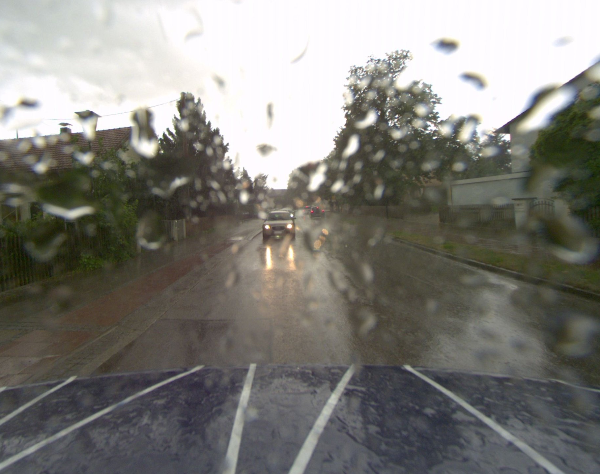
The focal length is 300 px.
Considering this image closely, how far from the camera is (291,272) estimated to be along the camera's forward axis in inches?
317

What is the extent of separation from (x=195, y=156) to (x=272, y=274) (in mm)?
20430

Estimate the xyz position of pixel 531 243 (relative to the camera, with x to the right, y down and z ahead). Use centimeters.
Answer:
(792, 17, 1204)

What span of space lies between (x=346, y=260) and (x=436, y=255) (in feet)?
9.27

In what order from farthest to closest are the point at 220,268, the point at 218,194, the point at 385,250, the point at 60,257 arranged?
1. the point at 218,194
2. the point at 385,250
3. the point at 220,268
4. the point at 60,257

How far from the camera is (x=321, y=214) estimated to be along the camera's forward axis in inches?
1427

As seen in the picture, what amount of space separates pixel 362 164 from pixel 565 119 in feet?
64.6

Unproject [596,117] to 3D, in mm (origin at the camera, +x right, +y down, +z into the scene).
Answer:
(7866, -3283, 9315)

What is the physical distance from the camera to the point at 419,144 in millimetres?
28988

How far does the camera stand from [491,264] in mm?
8384

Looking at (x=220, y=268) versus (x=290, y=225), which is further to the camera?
(x=290, y=225)

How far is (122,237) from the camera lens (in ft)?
29.3

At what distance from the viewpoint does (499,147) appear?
60246 millimetres

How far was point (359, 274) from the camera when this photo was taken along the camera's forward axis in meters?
7.82

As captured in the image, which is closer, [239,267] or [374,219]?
[239,267]

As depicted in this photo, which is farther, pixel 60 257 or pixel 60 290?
pixel 60 257

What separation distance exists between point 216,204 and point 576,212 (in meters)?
19.0

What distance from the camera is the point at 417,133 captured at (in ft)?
110

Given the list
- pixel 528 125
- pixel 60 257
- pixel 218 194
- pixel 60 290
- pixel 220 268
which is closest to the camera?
pixel 60 290

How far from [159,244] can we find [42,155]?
10089 millimetres

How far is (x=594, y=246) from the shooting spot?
32.7 ft

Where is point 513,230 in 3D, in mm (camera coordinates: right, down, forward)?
(7880, -308, 12862)

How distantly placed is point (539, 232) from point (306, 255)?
28.8ft
